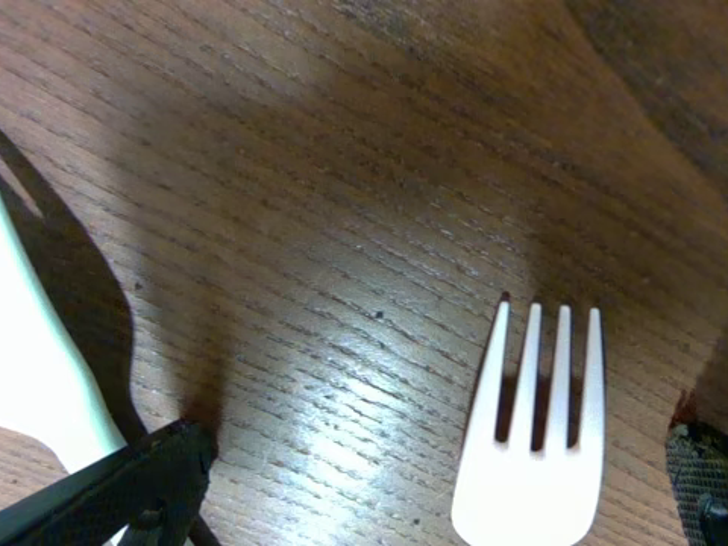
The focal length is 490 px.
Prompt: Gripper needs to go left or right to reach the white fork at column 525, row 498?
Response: right

